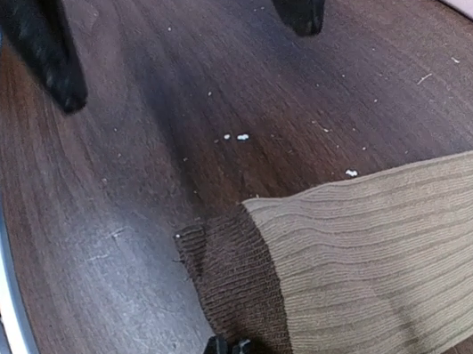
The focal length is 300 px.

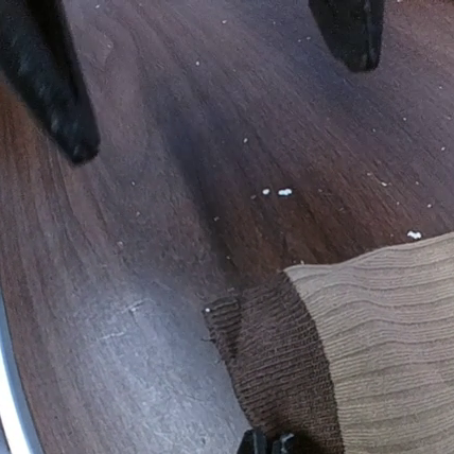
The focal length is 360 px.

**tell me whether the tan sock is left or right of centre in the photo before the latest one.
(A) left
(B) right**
B

